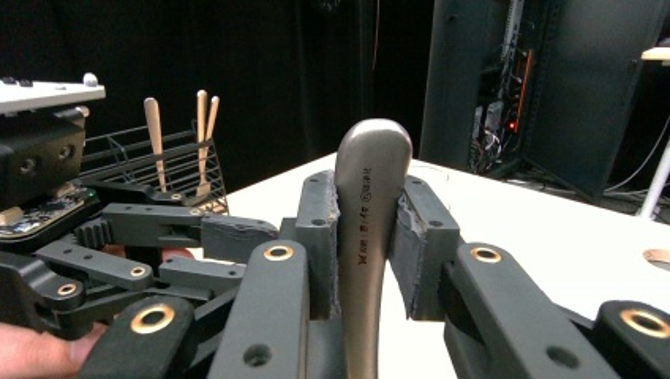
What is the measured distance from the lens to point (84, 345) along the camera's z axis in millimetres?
138

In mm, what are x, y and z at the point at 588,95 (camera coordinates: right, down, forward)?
(1085, -401, 1451)

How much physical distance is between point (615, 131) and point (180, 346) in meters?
1.716

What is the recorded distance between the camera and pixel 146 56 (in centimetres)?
100.0

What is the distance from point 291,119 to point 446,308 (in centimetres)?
142.9

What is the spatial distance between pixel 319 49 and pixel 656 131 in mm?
1528

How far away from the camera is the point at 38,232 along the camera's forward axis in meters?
0.146

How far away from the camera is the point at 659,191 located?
141.3cm

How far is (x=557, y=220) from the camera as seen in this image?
0.455m

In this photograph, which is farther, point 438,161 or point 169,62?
point 438,161

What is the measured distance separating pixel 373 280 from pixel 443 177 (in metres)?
0.526

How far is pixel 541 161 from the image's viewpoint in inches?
71.43

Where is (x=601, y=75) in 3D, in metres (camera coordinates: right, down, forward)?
(1.077, -0.462, 1.371)

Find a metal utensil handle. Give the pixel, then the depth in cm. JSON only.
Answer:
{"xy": [368, 206], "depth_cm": 9.0}

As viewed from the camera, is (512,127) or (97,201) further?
(512,127)

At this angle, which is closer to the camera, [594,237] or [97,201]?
[97,201]

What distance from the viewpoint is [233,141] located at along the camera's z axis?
1278 millimetres

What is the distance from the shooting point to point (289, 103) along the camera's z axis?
1425 millimetres
